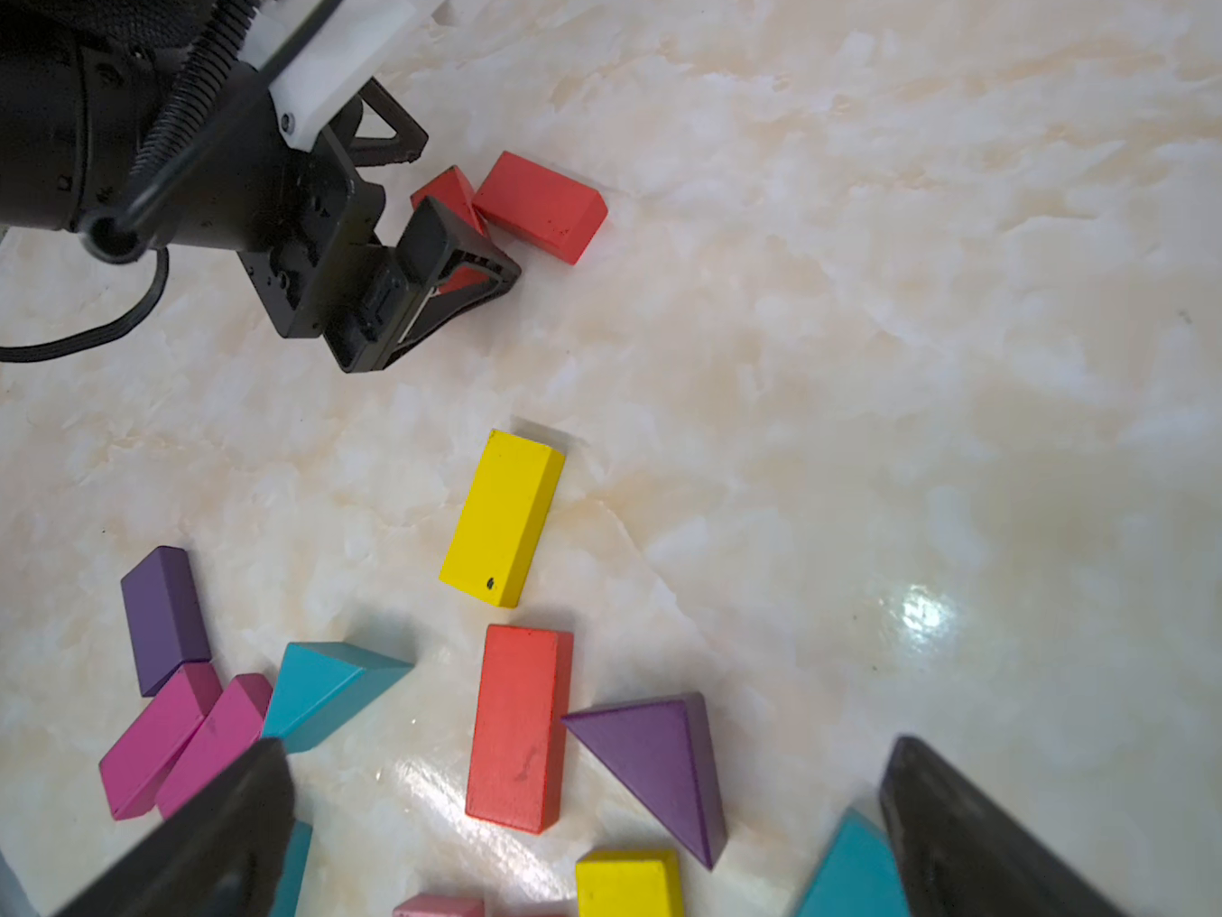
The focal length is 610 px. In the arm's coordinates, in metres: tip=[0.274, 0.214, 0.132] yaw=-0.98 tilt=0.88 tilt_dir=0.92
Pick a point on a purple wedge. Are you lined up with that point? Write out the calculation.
Purple wedge: at (661, 764)
Going straight down, the gripper lands at: (708, 733)
Gap right in the image ≈ -0.012 m
Gap up in the image ≈ -0.007 m
Image right, in the arm's axes = (cos(yaw), sin(yaw)) = (cos(-0.98), sin(-0.98)) = (0.557, -0.830)
Image up, in the arm's axes = (-sin(yaw), cos(yaw)) = (0.830, 0.557)
Move = gap right × image right + gap up × image up = -0.012 × (0.557, -0.830) + (-0.007) × (0.830, 0.557) = (-0.012, 0.006) m
Goal = tip + move = (0.274, 0.214) + (-0.012, 0.006) = (0.262, 0.220) m
Distance to move = √((-0.012)² + 0.006²) = 0.013 m
Lined up (within 0.02 m)? 0.013 < 0.02, so yes
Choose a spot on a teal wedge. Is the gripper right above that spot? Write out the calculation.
Teal wedge: at (328, 690)
Going straight down, the gripper lands at: (708, 733)
Gap right in the image ≈ -0.141 m
Gap up in the image ≈ 0.009 m
Image right, in the arm's axes = (cos(yaw), sin(yaw)) = (cos(-0.98), sin(-0.98)) = (0.557, -0.830)
Image up, in the arm's axes = (-sin(yaw), cos(yaw)) = (0.830, 0.557)
Move = gap right × image right + gap up × image up = -0.141 × (0.557, -0.830) + 0.009 × (0.830, 0.557) = (-0.071, 0.122) m
Goal = tip + move = (0.274, 0.214) + (-0.071, 0.122) = (0.203, 0.336) m
Distance to move = √((-0.071)² + 0.122²) = 0.141 m
Lined up (within 0.02 m)? 0.141 ≥ 0.02, so no
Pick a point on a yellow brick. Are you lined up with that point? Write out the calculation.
Yellow brick: at (503, 516)
Going straight down, the gripper lands at: (708, 733)
Gap right in the image ≈ -0.076 m
Gap up in the image ≈ 0.069 m
Image right, in the arm's axes = (cos(yaw), sin(yaw)) = (cos(-0.98), sin(-0.98)) = (0.557, -0.830)
Image up, in the arm's axes = (-sin(yaw), cos(yaw)) = (0.830, 0.557)
Move = gap right × image right + gap up × image up = -0.076 × (0.557, -0.830) + 0.069 × (0.830, 0.557) = (0.015, 0.102) m
Goal = tip + move = (0.274, 0.214) + (0.015, 0.102) = (0.289, 0.316) m
Distance to move = √(0.015² + 0.102²) = 0.103 m
Lined up (within 0.02 m)? 0.103 ≥ 0.02, so no
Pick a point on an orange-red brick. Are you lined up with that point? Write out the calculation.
Orange-red brick: at (522, 727)
Going straight down, the gripper lands at: (708, 733)
Gap right in the image ≈ -0.065 m
Gap up in the image ≈ -0.001 m
Image right, in the arm's axes = (cos(yaw), sin(yaw)) = (cos(-0.98), sin(-0.98)) = (0.557, -0.830)
Image up, in the arm's axes = (-sin(yaw), cos(yaw)) = (0.830, 0.557)
Move = gap right × image right + gap up × image up = -0.065 × (0.557, -0.830) + (-0.001) × (0.830, 0.557) = (-0.037, 0.053) m
Goal = tip + move = (0.274, 0.214) + (-0.037, 0.053) = (0.237, 0.267) m
Distance to move = √((-0.037)² + 0.053²) = 0.065 m
Lined up (within 0.02 m)? 0.065 ≥ 0.02, so no
